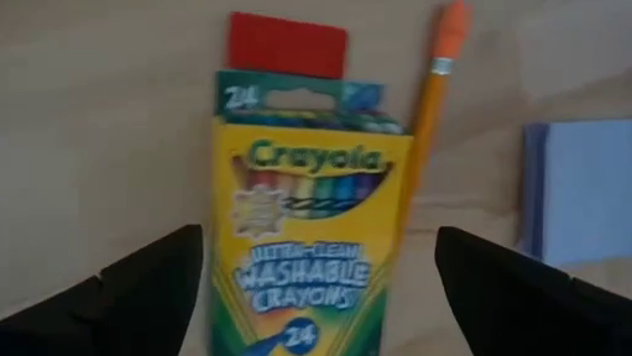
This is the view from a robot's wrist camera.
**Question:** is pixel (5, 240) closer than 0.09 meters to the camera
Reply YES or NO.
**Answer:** NO

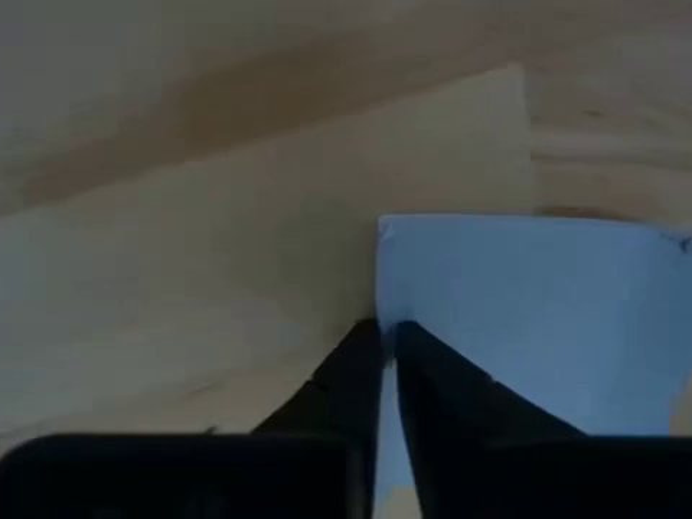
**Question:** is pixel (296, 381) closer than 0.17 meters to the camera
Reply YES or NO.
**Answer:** YES

